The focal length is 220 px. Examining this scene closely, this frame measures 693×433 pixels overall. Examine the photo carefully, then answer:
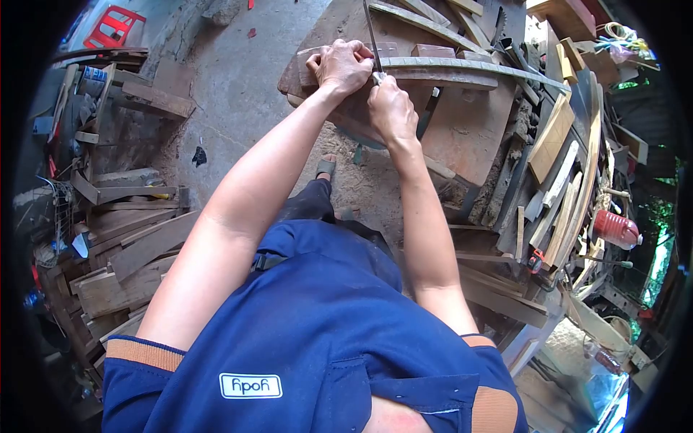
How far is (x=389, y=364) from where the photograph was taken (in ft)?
0.45

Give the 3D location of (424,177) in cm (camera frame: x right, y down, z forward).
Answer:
(9.5, -5.5, 28.3)

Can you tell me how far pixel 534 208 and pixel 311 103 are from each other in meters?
0.62

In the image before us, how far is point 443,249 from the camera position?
27.2 centimetres

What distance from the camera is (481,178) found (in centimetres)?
40.8

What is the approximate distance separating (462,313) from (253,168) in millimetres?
291

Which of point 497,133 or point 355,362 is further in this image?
point 497,133

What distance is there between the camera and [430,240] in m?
0.28

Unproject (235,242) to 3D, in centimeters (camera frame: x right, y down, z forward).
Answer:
(-10.4, 2.1, 17.8)

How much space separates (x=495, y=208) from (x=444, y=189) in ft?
2.32

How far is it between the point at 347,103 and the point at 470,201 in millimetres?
456

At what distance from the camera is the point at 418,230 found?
0.28m

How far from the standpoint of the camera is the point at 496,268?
140.7 centimetres

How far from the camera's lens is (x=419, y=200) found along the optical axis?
0.914ft

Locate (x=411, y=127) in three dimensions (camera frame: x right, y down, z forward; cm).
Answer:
(8.1, -12.8, 28.6)

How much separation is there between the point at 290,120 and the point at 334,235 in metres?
0.21

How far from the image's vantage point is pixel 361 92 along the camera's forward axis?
1.249ft

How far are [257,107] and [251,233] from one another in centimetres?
121.7

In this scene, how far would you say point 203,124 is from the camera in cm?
106.6
